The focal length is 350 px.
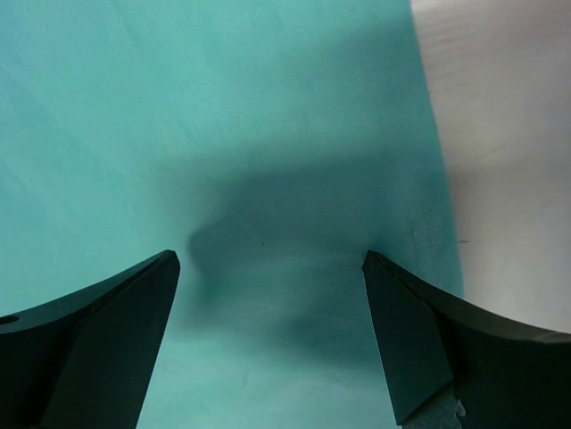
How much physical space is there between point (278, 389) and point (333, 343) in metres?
0.045

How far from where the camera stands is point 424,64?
0.391ft

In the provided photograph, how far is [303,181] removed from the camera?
0.142 m

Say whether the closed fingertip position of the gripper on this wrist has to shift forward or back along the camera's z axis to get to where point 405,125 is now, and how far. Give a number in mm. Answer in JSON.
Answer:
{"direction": "back", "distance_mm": 22}

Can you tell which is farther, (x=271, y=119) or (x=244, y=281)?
(x=244, y=281)

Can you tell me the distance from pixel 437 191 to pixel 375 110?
0.040 metres

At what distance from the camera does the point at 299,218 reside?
0.149 meters

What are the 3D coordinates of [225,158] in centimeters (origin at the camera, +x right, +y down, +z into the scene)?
(-2.5, -2.5, 14.4)

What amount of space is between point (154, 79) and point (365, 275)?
117 mm

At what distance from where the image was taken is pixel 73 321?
0.252 ft

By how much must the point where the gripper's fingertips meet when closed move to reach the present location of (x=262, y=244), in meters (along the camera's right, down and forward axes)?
(-0.004, -0.006, 0.007)

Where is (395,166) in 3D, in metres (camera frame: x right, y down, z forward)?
(0.042, -0.020, 0.134)

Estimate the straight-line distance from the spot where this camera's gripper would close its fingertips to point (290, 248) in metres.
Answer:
0.011

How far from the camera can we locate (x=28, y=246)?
0.586 feet

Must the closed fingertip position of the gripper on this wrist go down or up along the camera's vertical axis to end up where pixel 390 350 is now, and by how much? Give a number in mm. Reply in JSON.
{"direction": "down", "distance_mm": 27}

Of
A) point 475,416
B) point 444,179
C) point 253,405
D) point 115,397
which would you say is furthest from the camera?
point 253,405

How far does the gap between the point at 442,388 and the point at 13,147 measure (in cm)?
19.1

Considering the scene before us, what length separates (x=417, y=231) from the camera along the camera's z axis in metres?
0.143

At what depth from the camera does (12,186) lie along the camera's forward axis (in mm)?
165

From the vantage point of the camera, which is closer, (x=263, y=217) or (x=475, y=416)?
(x=475, y=416)

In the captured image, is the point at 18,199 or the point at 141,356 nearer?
the point at 141,356

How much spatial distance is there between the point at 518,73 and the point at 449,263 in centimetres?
7.4

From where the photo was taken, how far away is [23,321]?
2.86 inches

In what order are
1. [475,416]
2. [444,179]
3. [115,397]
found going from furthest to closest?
[444,179]
[115,397]
[475,416]

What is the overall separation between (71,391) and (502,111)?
0.497 feet

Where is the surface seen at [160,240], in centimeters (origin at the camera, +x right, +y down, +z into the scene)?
(-5.9, 1.0, 16.5)

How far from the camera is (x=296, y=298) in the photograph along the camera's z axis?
166 millimetres
